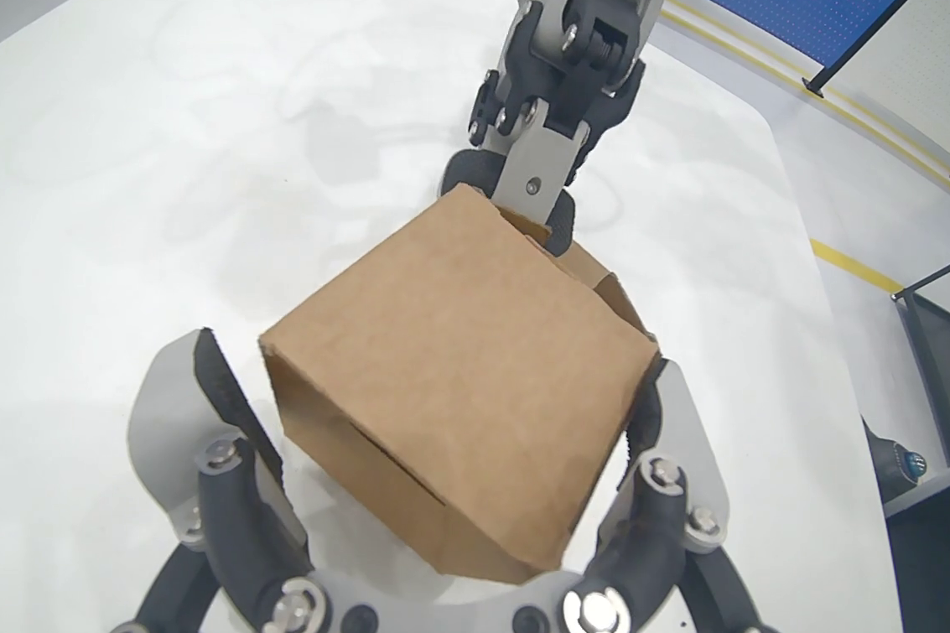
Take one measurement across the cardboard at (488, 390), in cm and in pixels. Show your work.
Physical span ≈ 8.0 cm
Edge pixels: (350, 266), (594, 485)
Apparent span = √((594 − 350)² + (485 − 266)²) = 328 px
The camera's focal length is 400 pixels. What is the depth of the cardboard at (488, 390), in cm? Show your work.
Depth = focal length × physical span ÷ apparent span = 400 × 8.0 ÷ 328 = 9.8 cm
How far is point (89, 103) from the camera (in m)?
0.19
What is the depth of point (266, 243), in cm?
18.5
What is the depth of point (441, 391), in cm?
9.3
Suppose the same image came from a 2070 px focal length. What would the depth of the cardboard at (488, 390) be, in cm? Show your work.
Depth = focal length × physical span ÷ apparent span = 2070 × 8.0 ÷ 328 = 50.5 cm
